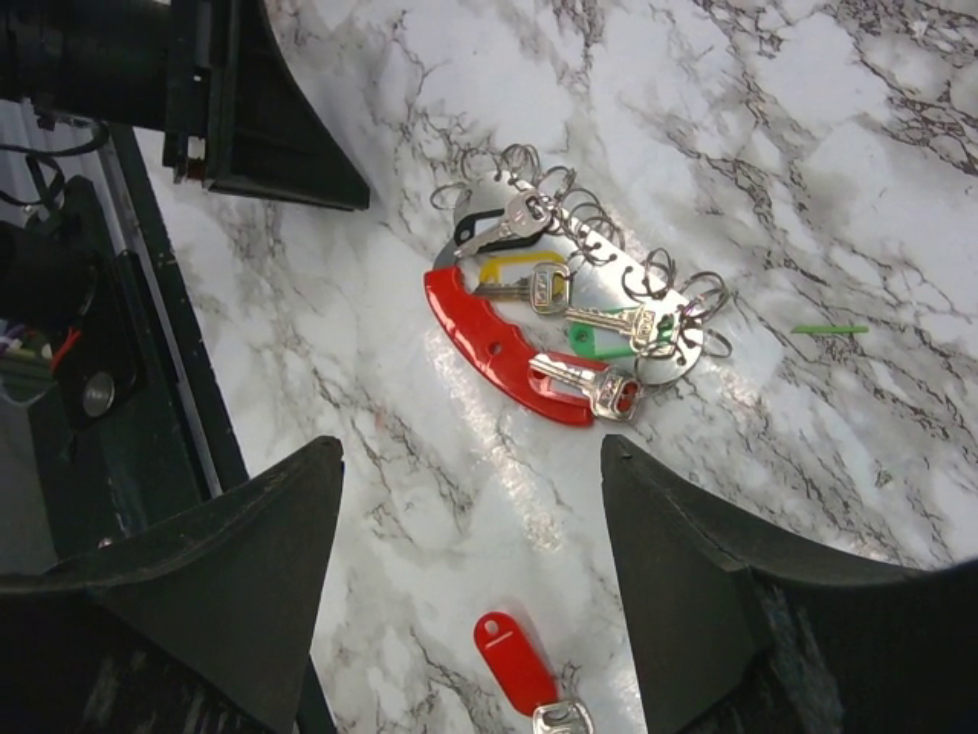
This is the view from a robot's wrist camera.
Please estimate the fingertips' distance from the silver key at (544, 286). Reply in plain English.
The Euclidean distance from the gripper fingertips to the silver key at (544, 286) is 15.8 centimetres.
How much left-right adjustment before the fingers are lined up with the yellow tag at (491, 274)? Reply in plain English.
Relative to the jaws, the side-to-side position of the yellow tag at (491, 274) is 0.6 centimetres to the right.
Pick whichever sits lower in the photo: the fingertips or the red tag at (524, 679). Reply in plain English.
In the photo, the red tag at (524, 679) appears lower than the fingertips.
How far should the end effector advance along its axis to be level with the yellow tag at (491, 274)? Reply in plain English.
For the fingertips to be even with the yellow tag at (491, 274), the arm must advance 15.5 centimetres.
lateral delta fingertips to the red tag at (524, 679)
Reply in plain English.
Centering the tool tip on the red tag at (524, 679) calls for a sideways translation of 2.0 centimetres to the right.
